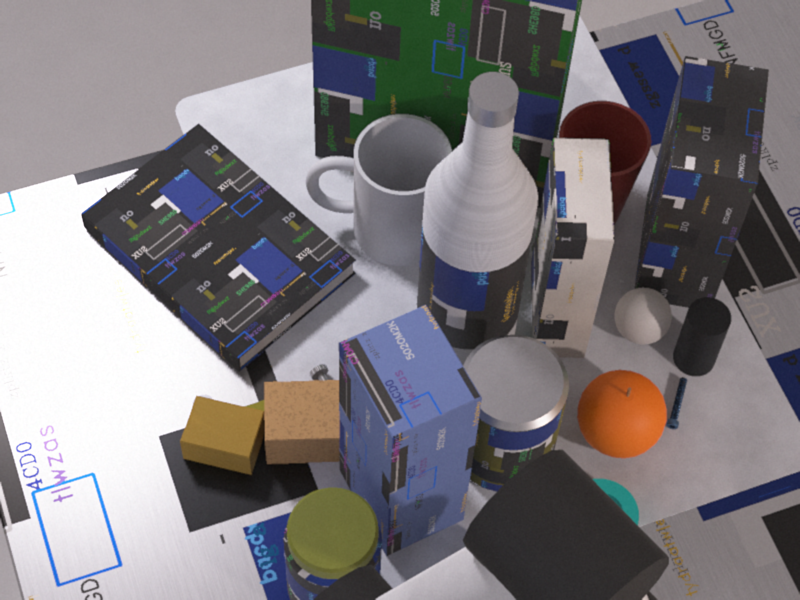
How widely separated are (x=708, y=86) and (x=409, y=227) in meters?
0.24

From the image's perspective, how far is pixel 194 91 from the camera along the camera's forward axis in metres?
2.21

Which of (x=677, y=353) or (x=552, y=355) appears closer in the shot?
(x=552, y=355)

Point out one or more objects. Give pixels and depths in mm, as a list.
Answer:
- box (302, 421): 1224 mm
- block (223, 434): 1230 mm

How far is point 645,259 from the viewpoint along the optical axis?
1278 mm

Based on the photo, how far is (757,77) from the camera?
1.21m

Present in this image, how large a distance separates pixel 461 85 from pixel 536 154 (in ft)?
0.29

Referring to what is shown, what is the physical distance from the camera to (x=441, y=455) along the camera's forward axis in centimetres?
111.0

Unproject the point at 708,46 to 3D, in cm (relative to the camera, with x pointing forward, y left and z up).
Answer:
(145.6, -26.1, 21.5)

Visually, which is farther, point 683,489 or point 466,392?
point 683,489

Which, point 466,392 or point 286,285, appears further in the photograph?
point 286,285

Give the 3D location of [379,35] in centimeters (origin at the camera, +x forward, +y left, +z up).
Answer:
(123.4, 1.5, 19.0)

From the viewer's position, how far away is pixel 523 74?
1230 mm

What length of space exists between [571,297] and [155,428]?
1.048 feet

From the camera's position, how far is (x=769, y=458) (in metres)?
1.26

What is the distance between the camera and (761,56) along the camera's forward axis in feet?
4.76

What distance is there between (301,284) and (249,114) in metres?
0.18

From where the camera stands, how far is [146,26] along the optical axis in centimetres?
226.4
